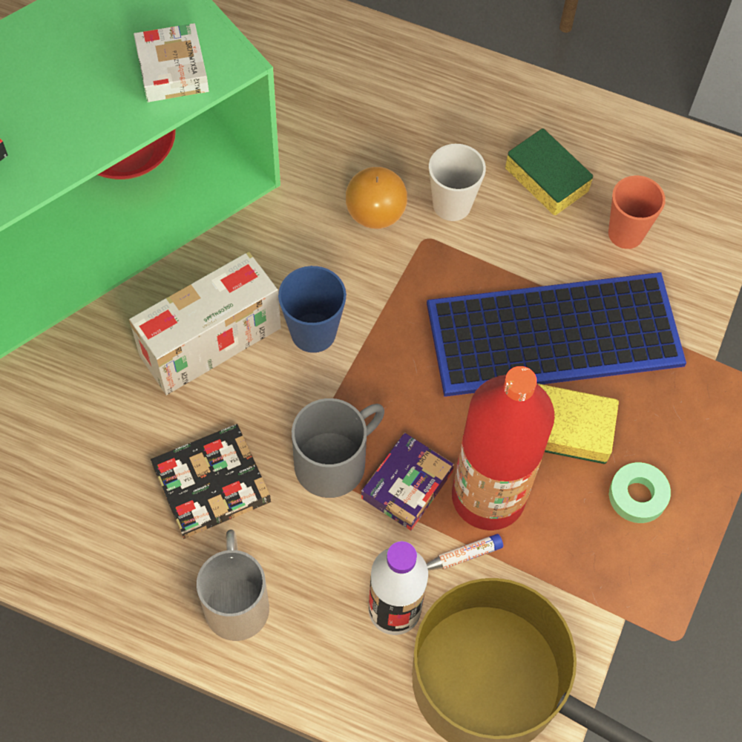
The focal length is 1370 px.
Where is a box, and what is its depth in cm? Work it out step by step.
Position in the image: (171, 62)
Edge pixels: (165, 28), (178, 96)
Size in pixels = sqrt((178 - 165)^2 + (96 - 28)^2) = 69 px
Actual size: about 8.2 cm
Distance = focal length * actual size / size in pixels = 1370 * 8.2 / 69 = 162.8 cm
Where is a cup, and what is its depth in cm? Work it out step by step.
Position in the image: (455, 174)
Edge pixels: (457, 144), (457, 220)
Size in pixels = 220 - 144 = 76 px
Actual size: about 9.7 cm
Distance = focal length * actual size / size in pixels = 1370 * 9.7 / 76 = 174.9 cm
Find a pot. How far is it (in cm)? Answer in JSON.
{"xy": [499, 666], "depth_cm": 151.6}
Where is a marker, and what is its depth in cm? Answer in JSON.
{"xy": [466, 553], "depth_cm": 155.8}
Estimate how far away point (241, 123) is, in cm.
175.8
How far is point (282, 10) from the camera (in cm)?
192.1
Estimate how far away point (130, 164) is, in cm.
178.8
